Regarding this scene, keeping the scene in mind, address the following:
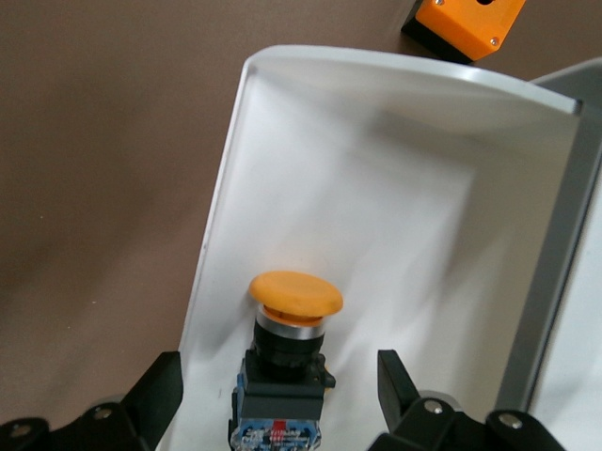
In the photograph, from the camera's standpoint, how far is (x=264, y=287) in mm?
142

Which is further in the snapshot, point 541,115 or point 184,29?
point 184,29

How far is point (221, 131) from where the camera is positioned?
1.171 ft

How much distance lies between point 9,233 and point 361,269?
345 millimetres

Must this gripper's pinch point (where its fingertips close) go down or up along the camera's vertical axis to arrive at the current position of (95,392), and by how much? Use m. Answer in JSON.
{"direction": "down", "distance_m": 0.109}

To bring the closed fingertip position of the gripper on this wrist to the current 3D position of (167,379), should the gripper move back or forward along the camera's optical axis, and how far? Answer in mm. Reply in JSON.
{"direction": "back", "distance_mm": 28}

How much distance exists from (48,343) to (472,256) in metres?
0.39

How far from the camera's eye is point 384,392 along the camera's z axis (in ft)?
0.46

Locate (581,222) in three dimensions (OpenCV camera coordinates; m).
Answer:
(0.084, -0.001, 0.108)

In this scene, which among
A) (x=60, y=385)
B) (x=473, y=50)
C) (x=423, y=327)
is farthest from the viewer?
(x=60, y=385)

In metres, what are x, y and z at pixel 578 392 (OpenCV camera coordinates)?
(0.085, 0.052, 0.112)

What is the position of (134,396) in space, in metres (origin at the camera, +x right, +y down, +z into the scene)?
(-0.054, 0.055, 0.116)

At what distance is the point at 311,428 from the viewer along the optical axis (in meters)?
0.14

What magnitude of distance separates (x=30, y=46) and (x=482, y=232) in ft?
1.28

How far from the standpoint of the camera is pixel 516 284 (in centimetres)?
16.5

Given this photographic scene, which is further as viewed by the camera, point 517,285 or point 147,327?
point 147,327

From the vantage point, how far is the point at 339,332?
0.559 ft

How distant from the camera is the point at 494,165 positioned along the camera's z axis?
16.5 cm

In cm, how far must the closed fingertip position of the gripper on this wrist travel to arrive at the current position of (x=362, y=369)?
4.3

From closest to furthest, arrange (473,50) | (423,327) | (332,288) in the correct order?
1. (332,288)
2. (423,327)
3. (473,50)

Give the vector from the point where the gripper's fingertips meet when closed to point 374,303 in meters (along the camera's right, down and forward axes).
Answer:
(0.045, -0.023, 0.008)

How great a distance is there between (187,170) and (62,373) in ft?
0.78

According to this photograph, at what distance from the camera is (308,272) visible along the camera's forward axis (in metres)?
0.16

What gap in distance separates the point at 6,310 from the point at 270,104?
36.1cm

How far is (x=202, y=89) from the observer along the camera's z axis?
349 millimetres

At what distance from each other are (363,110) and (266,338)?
0.10m

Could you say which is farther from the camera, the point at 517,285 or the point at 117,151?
the point at 117,151
